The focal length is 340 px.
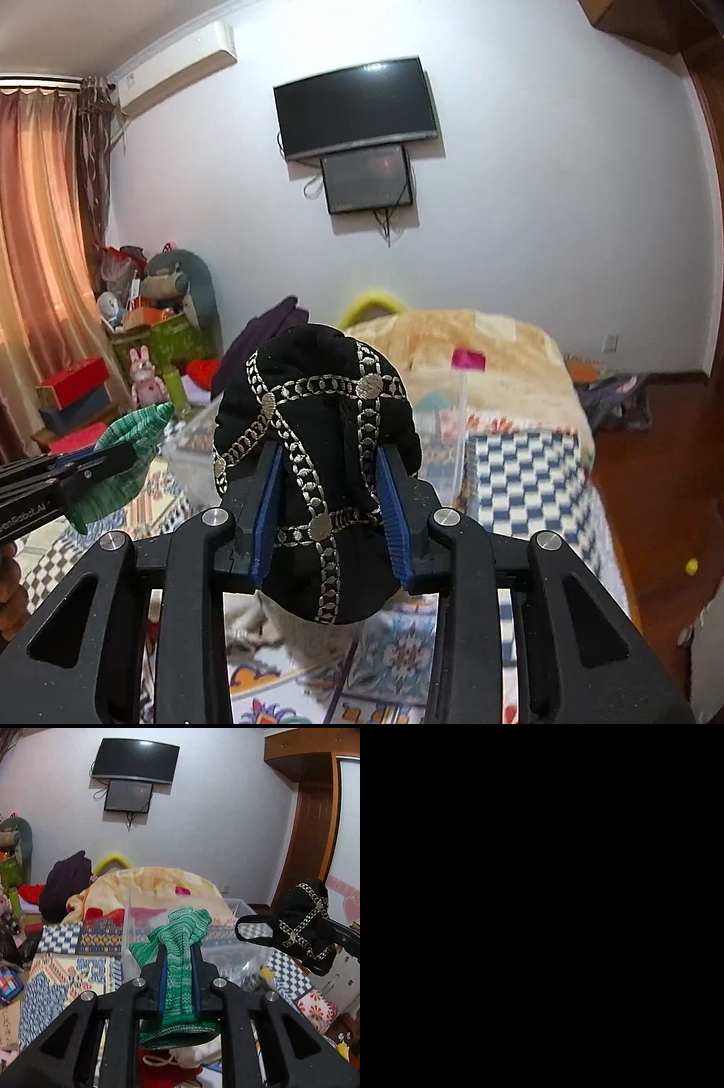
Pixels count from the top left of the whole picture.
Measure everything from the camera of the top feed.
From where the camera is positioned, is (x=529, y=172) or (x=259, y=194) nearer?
(x=529, y=172)

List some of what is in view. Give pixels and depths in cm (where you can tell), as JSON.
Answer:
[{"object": "bin", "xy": [453, 440]}, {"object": "glove", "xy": [130, 440], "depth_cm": 18.1}]

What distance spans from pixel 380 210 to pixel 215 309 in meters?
1.037

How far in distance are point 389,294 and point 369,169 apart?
61.5cm

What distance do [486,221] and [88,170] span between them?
235.0cm

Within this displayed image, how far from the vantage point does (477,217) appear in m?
1.438

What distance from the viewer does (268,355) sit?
4.63 inches

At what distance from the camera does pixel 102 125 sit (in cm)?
138.5

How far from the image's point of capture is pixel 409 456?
4.79 inches

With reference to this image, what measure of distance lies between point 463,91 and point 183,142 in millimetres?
1547

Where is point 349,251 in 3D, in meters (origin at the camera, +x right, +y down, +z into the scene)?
(-0.052, -0.542, 1.623)

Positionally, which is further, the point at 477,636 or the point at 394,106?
the point at 394,106

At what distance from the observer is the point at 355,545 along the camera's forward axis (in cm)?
10.2

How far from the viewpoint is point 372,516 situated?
10.8 cm

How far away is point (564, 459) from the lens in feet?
0.990

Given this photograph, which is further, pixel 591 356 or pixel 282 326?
pixel 591 356

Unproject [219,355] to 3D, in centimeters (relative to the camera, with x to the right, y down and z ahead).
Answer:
(-85.5, -4.5, 194.8)

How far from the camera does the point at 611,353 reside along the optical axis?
152.9 cm
